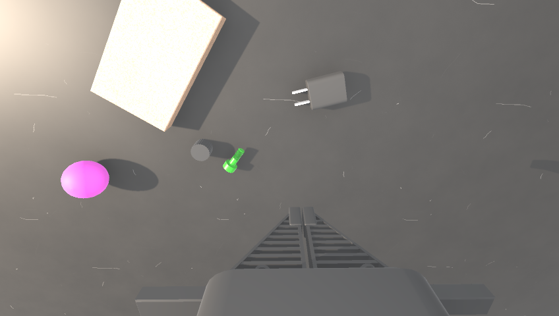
(1) How far in the gripper's pointing direction does the bolt near (233,162) lie beyond the fingertips? A rough figure will do. Tell me briefly.
Solution: 14 cm forward.
(2) Robot, is the charger near (325,91) under 30 cm from your finger tips? (Y/N)
Solution: Y
(3) Does the TCP fall short of the spot at pixel (291,72) after 9 cm along its heading? (Y/N)
Solution: Y
(4) In the wrist view, how should the gripper be shifted to sit in line with the box near (155,56)? A rough figure will do. Answer in a sentence.
Solution: Move the gripper 13 cm left and 8 cm up.
(5) For the ball near (85,179), what's the left/right correction for the gripper? A rough figure will do. Tell me briefly.
Solution: Roughly 22 cm left for the ball near (85,179).
(6) Compute the lateral displacement of the spot at pixel (39,184) from the center of the fingertips. A rough figure will do. Answer in a sentence.
Solution: That's 31 cm left.
